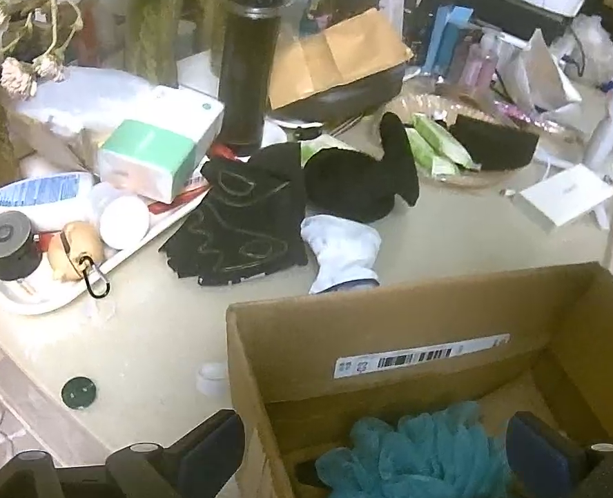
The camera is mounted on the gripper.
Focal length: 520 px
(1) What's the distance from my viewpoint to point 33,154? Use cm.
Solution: Close to 58 cm.
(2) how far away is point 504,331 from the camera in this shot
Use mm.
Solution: 332 mm.
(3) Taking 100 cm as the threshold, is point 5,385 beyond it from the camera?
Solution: no
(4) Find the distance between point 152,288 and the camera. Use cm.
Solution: It's roughly 48 cm from the lens.
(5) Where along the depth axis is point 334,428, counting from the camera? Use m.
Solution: The depth is 0.35 m.
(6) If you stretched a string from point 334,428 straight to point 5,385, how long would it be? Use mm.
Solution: Approximately 709 mm.
